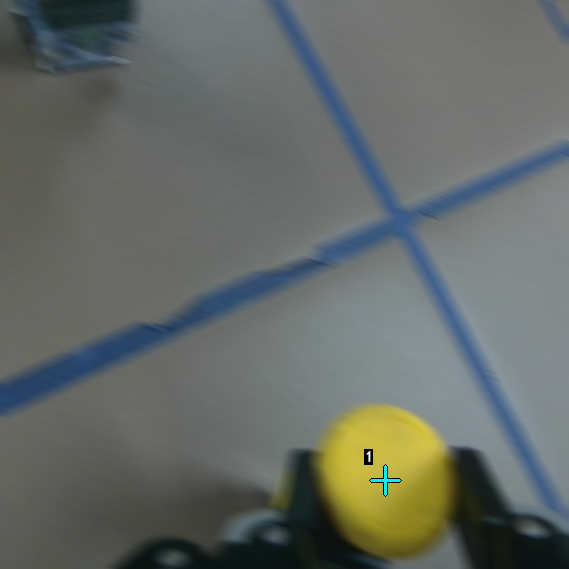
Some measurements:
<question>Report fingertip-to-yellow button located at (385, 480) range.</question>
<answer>It measures 1.9 cm.</answer>
